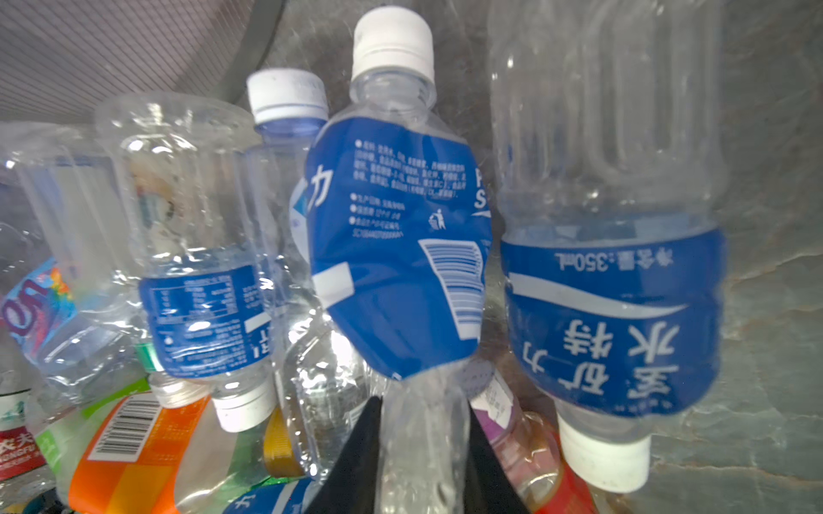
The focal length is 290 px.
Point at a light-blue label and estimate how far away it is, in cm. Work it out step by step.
Position in the image: (615, 311)
Edges: (613, 246), (622, 416)
Apparent span = sqrt((622 - 613)^2 + (416 - 246)^2) = 170 px
True span ≈ 4.6 cm
Distance from the camera = focal length * true span / apparent span = 290 * 4.6 / 170 = 7.8 cm
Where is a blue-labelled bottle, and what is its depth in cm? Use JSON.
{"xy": [593, 348], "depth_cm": 8.0}
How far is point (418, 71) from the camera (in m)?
0.096
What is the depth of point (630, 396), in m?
0.080
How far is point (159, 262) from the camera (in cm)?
13.2
